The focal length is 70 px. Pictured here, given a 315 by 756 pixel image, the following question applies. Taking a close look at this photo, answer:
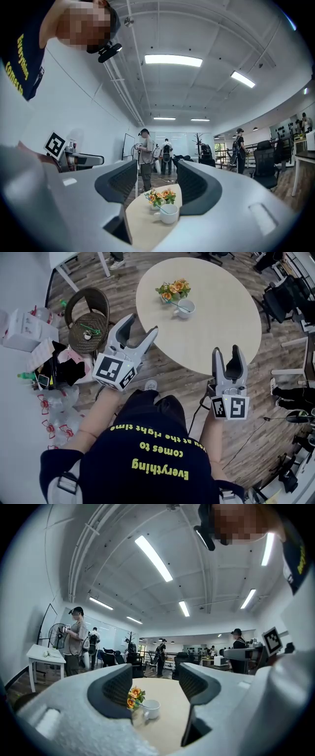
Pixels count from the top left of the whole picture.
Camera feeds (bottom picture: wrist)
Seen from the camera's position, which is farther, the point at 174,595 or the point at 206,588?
the point at 174,595

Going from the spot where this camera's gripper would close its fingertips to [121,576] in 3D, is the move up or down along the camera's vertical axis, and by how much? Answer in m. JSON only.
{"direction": "up", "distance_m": 2.051}

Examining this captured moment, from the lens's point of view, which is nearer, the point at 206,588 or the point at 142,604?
the point at 206,588

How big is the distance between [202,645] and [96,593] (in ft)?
24.767

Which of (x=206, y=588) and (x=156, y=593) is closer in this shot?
(x=206, y=588)

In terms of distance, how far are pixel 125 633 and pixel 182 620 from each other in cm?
407.6

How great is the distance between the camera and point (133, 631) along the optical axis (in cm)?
566.0

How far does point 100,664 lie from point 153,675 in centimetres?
278.7

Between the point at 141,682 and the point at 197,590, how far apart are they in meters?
3.645

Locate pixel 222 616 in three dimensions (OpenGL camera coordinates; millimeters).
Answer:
(3861, 748, -3596)

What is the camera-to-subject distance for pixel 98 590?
2.793 metres

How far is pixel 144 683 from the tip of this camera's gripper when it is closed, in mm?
968

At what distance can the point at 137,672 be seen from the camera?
6.237ft

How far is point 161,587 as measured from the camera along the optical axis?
2.968 m

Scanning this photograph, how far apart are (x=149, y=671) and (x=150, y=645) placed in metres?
2.517

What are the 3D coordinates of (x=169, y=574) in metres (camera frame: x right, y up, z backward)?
(0.280, 1.278, -1.493)

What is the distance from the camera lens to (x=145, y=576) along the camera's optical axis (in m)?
2.528

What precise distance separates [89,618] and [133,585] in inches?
117.76

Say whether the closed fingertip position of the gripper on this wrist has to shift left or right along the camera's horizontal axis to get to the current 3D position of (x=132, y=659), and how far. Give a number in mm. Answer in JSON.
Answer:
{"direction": "left", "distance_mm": 804}

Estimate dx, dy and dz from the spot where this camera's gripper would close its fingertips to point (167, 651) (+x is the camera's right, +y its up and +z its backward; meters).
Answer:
(0.821, -1.849, -6.147)

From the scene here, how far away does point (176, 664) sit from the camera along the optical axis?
6.980ft

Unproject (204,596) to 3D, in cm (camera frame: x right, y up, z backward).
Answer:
(222.5, 152.8, -302.8)

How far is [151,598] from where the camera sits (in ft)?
12.285

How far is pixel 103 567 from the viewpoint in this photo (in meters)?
1.954

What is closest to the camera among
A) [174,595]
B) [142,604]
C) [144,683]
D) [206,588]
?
[144,683]

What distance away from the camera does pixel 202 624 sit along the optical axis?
13.512 feet

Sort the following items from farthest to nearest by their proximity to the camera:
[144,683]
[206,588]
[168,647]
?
1. [168,647]
2. [206,588]
3. [144,683]
